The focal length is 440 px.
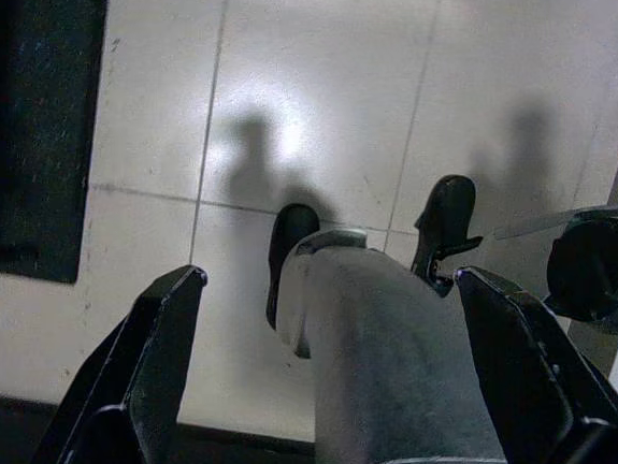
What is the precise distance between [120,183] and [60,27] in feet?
0.71

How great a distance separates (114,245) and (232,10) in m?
0.37

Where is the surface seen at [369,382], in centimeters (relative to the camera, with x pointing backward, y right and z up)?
(-14.2, 1.9, -4.8)

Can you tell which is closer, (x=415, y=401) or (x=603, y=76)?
(x=415, y=401)

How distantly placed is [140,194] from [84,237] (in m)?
0.10

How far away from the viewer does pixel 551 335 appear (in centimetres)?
7.9

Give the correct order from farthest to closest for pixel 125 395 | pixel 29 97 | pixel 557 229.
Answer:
pixel 29 97 > pixel 557 229 > pixel 125 395

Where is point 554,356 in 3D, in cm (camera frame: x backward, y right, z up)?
(-7.6, 4.2, -2.1)

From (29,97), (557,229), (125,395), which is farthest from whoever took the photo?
(29,97)

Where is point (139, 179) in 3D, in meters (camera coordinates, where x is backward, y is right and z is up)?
(-0.617, -0.240, 0.074)

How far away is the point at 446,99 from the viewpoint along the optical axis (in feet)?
2.09

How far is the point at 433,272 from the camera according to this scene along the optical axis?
25.72 inches

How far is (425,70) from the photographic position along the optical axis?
628 mm

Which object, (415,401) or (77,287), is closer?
(415,401)

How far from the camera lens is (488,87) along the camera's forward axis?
64.1cm

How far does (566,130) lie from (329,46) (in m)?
0.38

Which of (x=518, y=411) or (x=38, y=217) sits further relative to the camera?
(x=38, y=217)

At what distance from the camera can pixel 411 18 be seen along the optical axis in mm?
613

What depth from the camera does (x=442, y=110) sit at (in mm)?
640

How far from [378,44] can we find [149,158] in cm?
36.0

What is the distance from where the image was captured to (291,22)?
1.964 ft

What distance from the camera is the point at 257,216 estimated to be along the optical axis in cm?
64.9

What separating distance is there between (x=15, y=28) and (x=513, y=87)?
2.264 feet
